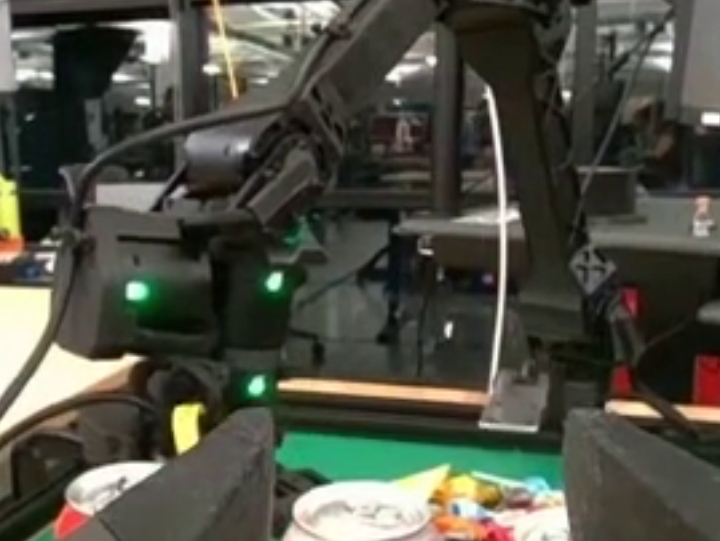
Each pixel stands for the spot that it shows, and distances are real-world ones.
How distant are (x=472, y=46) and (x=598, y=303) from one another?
0.230 meters

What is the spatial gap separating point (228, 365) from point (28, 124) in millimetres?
3593

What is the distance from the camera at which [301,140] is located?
0.483 meters

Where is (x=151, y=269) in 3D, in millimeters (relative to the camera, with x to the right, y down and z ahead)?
(-107, -1, 441)

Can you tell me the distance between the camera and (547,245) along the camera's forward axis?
697 millimetres

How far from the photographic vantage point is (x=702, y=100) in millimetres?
1023

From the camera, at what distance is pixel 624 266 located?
1074mm

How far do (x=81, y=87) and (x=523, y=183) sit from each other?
338.8cm

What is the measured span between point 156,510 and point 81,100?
3910mm

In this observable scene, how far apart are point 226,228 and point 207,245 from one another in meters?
0.015

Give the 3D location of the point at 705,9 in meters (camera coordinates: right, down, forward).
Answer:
(0.380, -0.288, 0.987)

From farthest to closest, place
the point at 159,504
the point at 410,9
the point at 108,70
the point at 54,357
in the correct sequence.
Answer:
the point at 108,70 → the point at 54,357 → the point at 410,9 → the point at 159,504

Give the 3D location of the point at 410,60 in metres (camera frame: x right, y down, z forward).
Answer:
(0.192, -0.809, 3.404)

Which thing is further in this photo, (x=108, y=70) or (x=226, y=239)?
(x=108, y=70)

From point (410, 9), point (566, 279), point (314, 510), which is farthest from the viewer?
point (566, 279)

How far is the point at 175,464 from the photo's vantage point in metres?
0.087

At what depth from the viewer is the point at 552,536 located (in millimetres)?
315

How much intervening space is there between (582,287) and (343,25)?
11.79 inches

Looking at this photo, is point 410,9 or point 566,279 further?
point 566,279

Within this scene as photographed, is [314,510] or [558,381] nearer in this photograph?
[314,510]

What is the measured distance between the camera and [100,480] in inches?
14.20

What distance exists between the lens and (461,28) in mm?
616

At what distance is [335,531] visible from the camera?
0.319 metres
